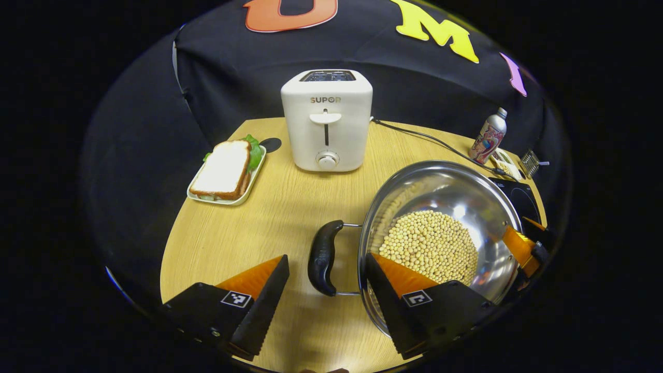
which of point (287, 73) and point (347, 308) does the camera see from farther away
Tell me briefly.
Answer: It would be point (287, 73).
Locate a pale rectangular tray and estimate the distance from the camera (millimeters).
Answer: (253, 177), 251 millimeters
